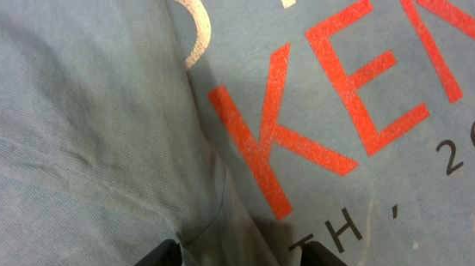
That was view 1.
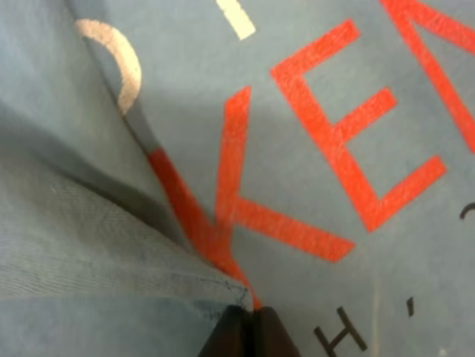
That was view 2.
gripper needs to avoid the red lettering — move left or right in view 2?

Left

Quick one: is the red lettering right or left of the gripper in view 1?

Right

